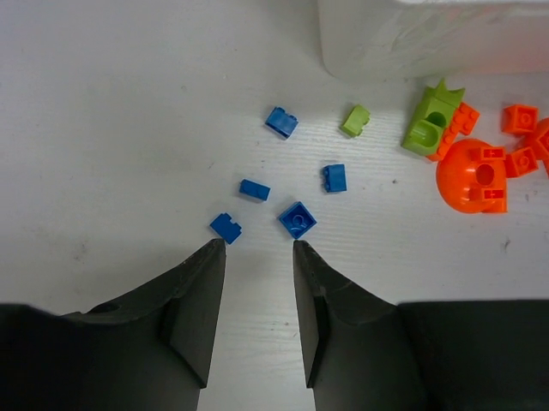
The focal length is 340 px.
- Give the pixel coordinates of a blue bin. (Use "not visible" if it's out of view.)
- not visible
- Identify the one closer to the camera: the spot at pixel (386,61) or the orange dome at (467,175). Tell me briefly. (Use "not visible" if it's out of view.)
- the spot at pixel (386,61)
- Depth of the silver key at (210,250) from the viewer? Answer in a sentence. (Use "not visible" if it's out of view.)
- not visible
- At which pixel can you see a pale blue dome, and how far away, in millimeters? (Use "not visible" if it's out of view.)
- not visible
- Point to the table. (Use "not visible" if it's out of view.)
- (112,103)
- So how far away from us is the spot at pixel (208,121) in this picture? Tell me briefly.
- Roughly 188 mm from the viewpoint.
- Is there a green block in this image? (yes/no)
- yes
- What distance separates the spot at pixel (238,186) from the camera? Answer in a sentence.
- That's 191 mm.
